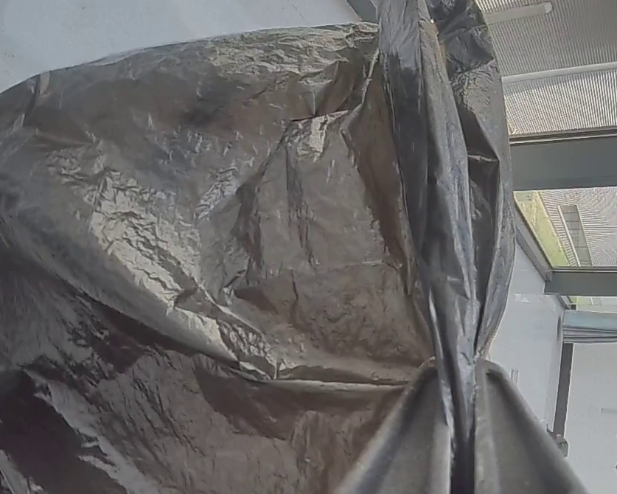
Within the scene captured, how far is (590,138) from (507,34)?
1.503 feet

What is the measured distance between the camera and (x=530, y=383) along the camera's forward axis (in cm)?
197.7

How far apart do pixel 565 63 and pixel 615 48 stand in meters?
0.136

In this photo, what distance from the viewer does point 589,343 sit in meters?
2.567

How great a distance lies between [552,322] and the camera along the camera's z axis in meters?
2.305

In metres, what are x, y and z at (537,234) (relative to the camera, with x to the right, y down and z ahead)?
(1.134, -0.031, 1.710)

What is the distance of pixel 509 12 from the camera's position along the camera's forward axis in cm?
66.2

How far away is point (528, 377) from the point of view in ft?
6.346

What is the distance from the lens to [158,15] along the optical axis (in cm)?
48.4

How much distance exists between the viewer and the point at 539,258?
72.90 inches

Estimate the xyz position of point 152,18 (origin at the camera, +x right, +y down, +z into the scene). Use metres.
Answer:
(-0.233, -0.292, 0.479)

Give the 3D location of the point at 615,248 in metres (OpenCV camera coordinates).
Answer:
(1.565, 0.073, 1.585)

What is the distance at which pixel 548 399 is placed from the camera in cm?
246.3

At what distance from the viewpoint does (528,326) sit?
6.047 feet
